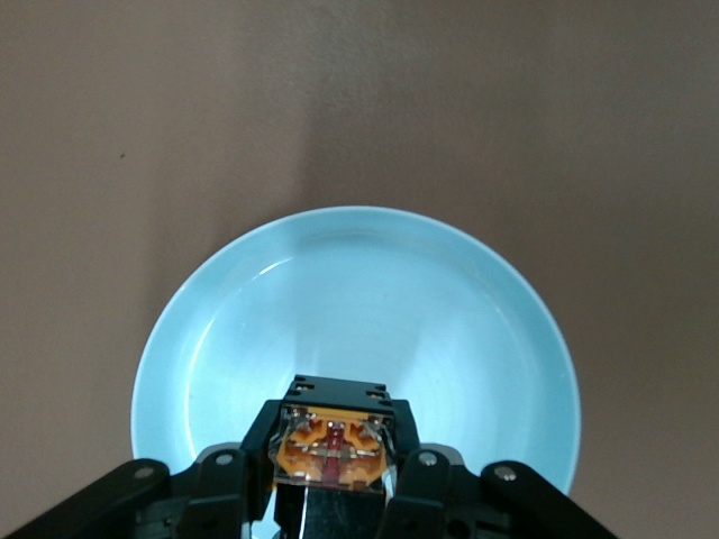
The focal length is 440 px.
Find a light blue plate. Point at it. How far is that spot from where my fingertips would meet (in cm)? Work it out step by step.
Where the fingertips would meet: pixel (335, 438), depth ≈ 16.4 cm
Light blue plate: pixel (373, 294), depth ≈ 18.6 cm
Ahead = object depth − fingertip depth = 18.6 − 16.4 = 2.2 cm
Right of the fingertips ≈ 1.5 cm
Down from the fingertips ≈ -5.3 cm
Straight-line distance = √(ahead² + right² + down²) = √(2.2² + 1.5² + (-5.3)²) = 5.9 cm
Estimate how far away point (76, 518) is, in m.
0.092
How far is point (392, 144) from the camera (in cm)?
18.9
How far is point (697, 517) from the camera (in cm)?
20.3
